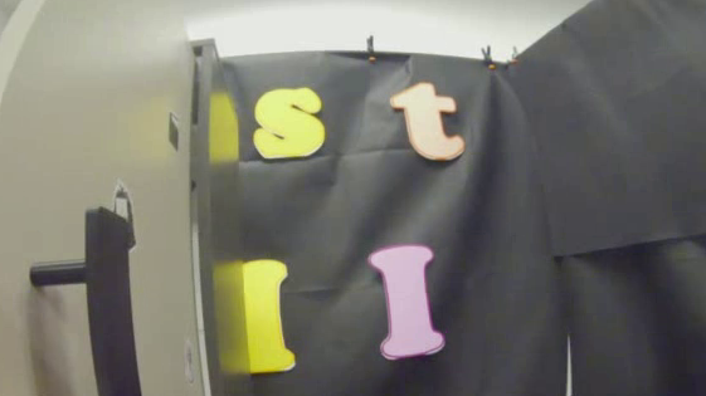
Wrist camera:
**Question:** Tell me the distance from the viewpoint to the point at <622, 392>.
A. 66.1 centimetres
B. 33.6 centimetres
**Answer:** A. 66.1 centimetres

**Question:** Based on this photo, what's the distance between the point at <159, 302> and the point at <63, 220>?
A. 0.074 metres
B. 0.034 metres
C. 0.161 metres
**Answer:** C. 0.161 metres

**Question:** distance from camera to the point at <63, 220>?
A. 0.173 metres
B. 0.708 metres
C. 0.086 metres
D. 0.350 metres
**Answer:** A. 0.173 metres

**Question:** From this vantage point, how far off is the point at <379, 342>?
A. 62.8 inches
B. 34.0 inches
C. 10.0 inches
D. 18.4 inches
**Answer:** B. 34.0 inches

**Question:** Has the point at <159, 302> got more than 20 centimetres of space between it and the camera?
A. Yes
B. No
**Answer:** A. Yes

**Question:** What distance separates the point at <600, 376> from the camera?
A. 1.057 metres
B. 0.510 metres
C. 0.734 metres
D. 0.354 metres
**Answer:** C. 0.734 metres

